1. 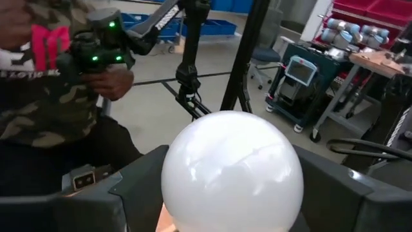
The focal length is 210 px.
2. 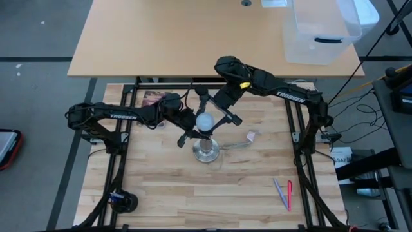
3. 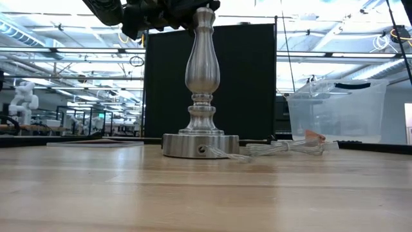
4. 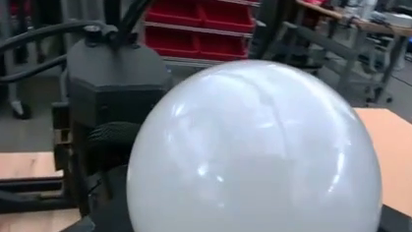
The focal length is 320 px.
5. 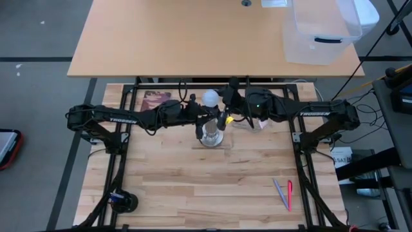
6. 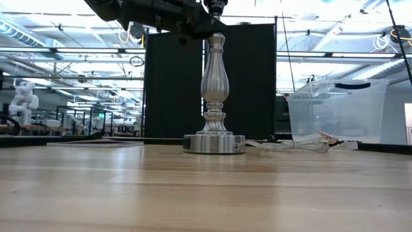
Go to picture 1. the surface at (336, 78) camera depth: 7.0 ft.
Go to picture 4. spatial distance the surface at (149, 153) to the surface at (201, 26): 10.7 ft.
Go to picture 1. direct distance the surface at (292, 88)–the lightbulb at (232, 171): 8.4 ft.
